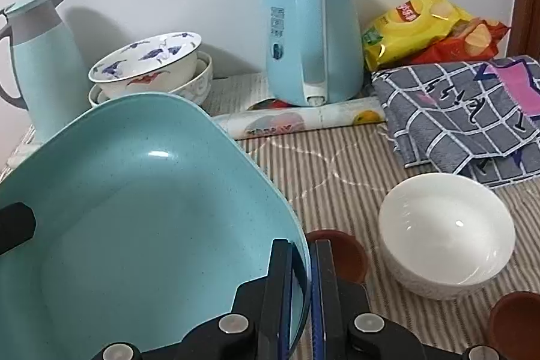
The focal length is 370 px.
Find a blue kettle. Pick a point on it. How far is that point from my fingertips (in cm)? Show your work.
Where the fingertips would meet: at (304, 259), depth ≈ 12.9 cm
Blue kettle: at (315, 54), depth ≈ 41.6 cm
Ahead = object depth − fingertip depth = 41.6 − 12.9 = 28.7 cm
Right of the fingertips ≈ 1.5 cm
Down from the fingertips ≈ -15.5 cm
Distance = √(ahead² + right² + down²) = √(28.7² + 1.5² + (-15.5)²) = 32.7 cm
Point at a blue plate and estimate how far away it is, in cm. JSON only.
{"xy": [154, 214], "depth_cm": 15.2}
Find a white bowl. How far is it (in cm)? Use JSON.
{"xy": [448, 234], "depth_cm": 32.9}
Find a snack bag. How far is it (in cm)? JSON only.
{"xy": [405, 30], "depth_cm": 52.2}
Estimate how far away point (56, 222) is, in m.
0.149
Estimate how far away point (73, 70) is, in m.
0.491
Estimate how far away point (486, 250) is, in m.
0.296
